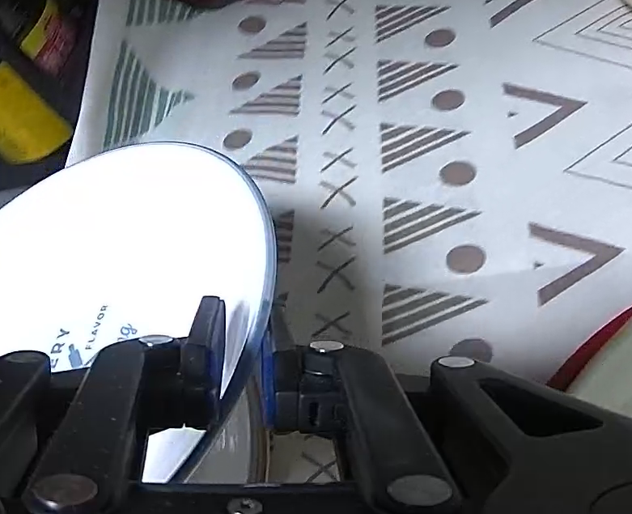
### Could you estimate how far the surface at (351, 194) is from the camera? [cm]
about 30.6 centimeters

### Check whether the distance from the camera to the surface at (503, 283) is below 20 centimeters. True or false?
false

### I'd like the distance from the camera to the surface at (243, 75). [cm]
about 37.1 centimeters

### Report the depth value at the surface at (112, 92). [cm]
about 35.0 centimeters

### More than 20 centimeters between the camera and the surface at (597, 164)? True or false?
true

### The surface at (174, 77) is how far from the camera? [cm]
about 38.8 centimeters

